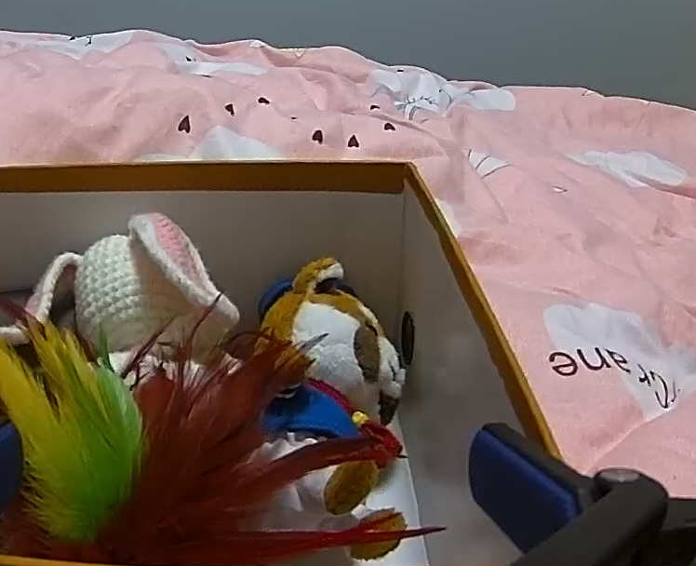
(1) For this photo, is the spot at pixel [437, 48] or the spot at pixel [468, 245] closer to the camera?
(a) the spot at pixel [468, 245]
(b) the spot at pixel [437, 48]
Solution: a
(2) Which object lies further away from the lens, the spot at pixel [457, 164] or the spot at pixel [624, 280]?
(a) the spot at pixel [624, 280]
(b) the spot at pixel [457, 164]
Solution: b
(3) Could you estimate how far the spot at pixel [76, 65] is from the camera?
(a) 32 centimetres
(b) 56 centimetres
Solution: b
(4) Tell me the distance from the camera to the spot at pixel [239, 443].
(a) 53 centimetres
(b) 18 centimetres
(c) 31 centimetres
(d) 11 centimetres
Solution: b
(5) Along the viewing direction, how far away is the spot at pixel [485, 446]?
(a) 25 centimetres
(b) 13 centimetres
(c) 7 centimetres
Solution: b
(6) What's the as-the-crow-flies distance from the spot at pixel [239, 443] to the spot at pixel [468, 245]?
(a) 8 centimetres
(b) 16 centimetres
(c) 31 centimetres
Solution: c
